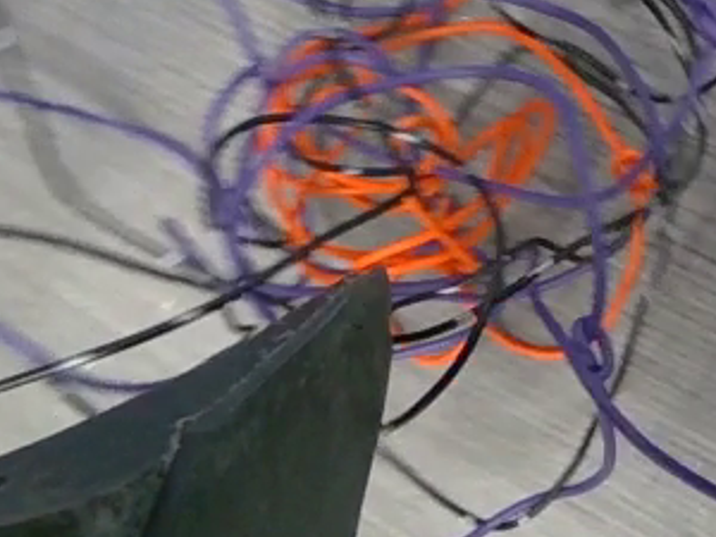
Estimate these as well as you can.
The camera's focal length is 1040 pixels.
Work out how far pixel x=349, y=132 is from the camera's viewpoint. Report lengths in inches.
approx. 8.4 inches
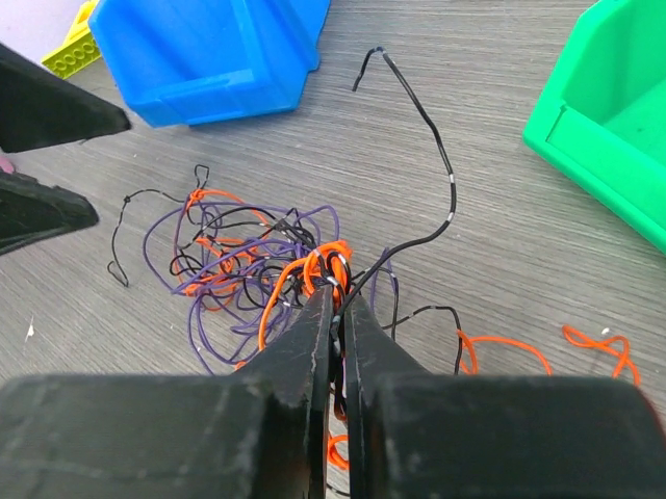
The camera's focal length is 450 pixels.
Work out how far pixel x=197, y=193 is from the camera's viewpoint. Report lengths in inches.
approx. 14.9 inches
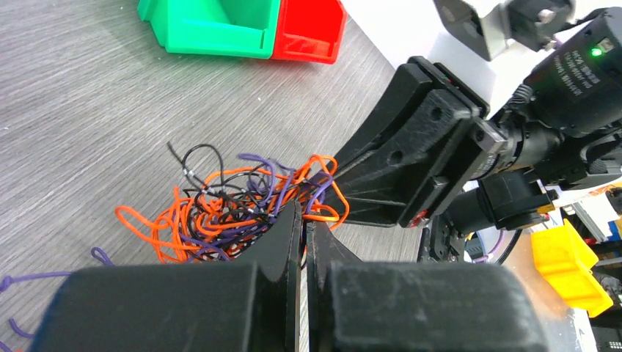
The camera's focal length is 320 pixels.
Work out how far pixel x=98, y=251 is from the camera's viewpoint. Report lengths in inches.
approx. 8.1 inches
